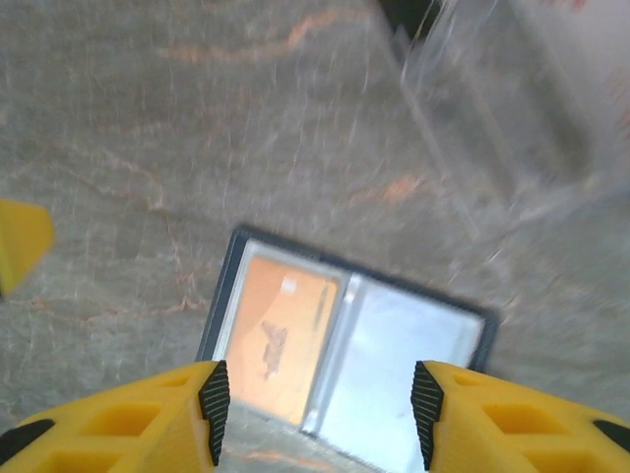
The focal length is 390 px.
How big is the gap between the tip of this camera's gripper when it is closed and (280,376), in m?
0.139

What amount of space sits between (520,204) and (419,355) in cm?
9.5

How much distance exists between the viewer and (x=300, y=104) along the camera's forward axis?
0.755 feet

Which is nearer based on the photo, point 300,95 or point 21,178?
point 300,95

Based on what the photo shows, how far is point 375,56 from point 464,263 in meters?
0.126

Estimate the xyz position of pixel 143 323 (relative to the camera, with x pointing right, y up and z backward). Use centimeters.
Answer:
(-11.8, -6.1, -25.7)

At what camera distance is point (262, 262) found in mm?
227

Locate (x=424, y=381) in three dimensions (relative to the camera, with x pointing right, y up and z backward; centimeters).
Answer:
(2.3, -3.3, -8.4)

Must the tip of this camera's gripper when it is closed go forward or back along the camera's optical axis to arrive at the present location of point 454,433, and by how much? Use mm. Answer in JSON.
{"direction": "back", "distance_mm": 26}

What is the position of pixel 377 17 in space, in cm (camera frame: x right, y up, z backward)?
(3.4, 12.4, -21.9)

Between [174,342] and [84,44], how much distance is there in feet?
0.720

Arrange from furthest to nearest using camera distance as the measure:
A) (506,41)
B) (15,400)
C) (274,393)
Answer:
1. (15,400)
2. (274,393)
3. (506,41)

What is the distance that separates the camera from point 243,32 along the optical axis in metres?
0.240

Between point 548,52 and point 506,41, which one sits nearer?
point 548,52

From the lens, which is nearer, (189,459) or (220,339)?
(189,459)

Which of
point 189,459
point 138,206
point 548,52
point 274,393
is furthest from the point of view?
point 138,206

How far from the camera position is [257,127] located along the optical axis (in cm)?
23.7

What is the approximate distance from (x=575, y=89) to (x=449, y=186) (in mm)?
73

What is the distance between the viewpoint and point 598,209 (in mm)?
190

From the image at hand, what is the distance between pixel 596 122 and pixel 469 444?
0.142 meters

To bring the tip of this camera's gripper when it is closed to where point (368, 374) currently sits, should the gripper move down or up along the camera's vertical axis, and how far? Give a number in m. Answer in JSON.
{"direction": "down", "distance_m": 0.042}

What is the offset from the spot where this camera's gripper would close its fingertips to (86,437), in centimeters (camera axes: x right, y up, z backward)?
(-3.6, 0.4, 3.5)

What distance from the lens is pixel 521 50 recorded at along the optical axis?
0.196m

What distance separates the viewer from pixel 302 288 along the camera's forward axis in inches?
8.65

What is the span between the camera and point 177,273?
251 millimetres

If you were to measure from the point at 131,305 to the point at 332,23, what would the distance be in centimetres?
22.3

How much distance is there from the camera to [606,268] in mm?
189
